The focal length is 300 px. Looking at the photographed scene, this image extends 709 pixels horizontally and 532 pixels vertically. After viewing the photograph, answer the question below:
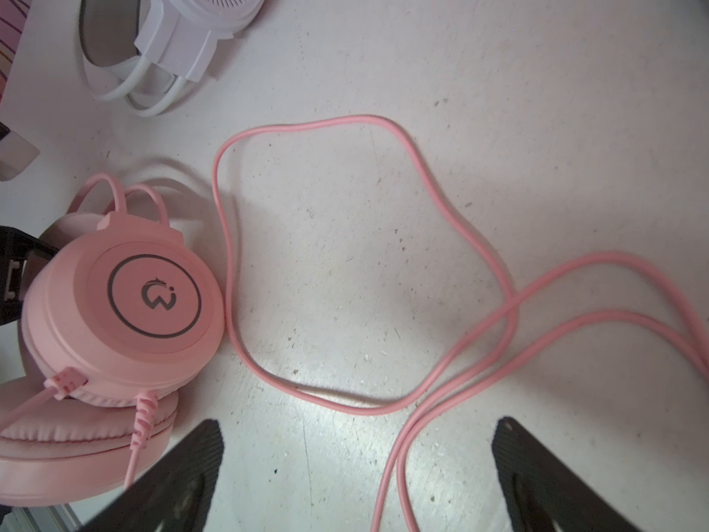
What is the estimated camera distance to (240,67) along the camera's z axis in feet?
0.819

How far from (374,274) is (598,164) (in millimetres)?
127

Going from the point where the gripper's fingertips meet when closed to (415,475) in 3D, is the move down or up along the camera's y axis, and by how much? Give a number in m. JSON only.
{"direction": "down", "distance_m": 0.058}

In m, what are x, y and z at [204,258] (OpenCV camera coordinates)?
(-0.122, -0.006, 0.244)

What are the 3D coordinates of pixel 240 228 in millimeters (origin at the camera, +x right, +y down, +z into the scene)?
(-88, -27, 232)

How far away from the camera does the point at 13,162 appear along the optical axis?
234 millimetres

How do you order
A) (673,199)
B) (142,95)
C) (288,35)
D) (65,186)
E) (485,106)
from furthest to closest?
(65,186) > (142,95) > (288,35) > (485,106) > (673,199)

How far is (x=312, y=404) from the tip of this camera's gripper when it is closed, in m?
0.107

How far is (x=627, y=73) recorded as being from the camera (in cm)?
14.4

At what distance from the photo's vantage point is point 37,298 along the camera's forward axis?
6.32 inches

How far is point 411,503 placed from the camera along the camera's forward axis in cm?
16.3

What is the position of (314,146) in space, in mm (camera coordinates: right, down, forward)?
(-28, -79, 212)

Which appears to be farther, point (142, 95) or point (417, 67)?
point (142, 95)

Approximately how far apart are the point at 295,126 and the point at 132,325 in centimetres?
16.0

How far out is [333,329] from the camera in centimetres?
19.2

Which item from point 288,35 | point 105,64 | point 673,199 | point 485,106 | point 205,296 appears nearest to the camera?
point 673,199

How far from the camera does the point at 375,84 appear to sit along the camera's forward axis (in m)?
0.198

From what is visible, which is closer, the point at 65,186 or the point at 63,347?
the point at 63,347

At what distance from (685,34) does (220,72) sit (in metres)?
0.302

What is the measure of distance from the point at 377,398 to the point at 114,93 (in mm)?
295

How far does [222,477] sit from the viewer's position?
0.705ft

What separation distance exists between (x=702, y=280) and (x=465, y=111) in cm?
13.3

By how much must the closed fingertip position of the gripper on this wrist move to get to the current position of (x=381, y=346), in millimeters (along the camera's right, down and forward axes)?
(16, -5, 84)

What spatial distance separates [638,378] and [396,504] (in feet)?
0.437

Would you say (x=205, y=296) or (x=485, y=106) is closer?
(x=485, y=106)

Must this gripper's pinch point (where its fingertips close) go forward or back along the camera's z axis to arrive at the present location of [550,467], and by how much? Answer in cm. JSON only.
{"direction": "back", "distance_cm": 2.2}

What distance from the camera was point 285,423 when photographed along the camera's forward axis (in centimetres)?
19.9
